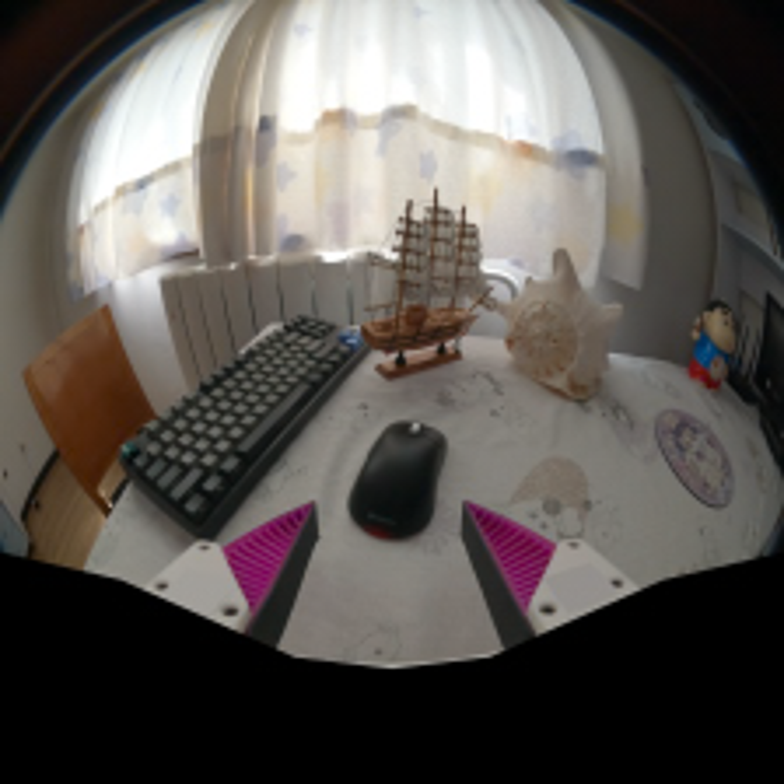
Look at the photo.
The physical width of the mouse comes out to 5.9 cm.
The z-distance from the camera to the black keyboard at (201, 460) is 21.7 cm.
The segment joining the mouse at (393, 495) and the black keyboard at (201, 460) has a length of 16.4 cm.
